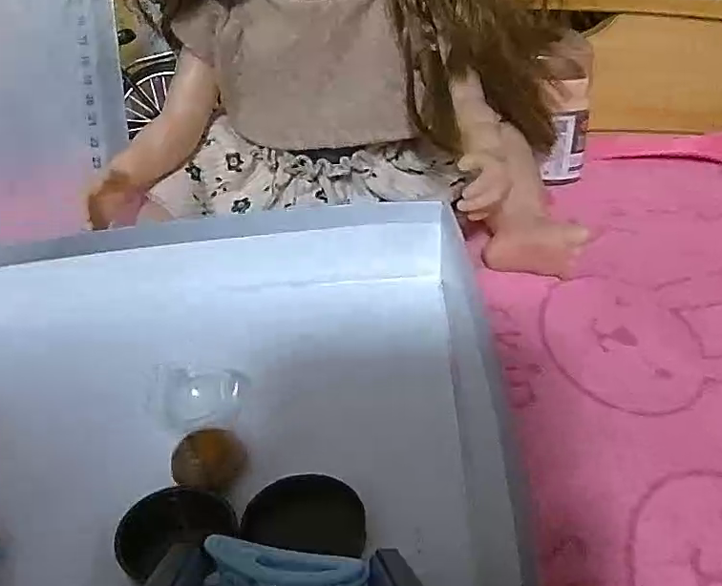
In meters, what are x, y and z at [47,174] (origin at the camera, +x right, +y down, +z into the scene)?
(-0.148, -0.061, 0.315)

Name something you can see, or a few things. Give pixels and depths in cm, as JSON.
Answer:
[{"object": "blue hair clip", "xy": [287, 576], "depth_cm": 14.1}]

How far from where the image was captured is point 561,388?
0.752 ft

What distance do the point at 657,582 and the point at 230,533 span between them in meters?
0.12

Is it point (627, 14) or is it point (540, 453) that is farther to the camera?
point (627, 14)

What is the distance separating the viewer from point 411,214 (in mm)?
264

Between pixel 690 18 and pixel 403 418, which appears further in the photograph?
pixel 690 18

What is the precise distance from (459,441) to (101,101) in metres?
0.23

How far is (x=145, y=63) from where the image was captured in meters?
0.33

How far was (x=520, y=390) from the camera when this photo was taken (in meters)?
0.23

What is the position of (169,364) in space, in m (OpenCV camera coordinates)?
(-0.067, 0.024, 0.243)

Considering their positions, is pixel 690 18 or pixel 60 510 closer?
pixel 60 510

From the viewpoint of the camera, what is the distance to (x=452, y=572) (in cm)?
17.1

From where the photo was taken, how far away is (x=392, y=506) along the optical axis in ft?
0.62

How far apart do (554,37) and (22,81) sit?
24.9 centimetres

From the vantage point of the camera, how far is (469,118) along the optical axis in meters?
0.28

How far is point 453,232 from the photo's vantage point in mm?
247

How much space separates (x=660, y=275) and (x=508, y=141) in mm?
83
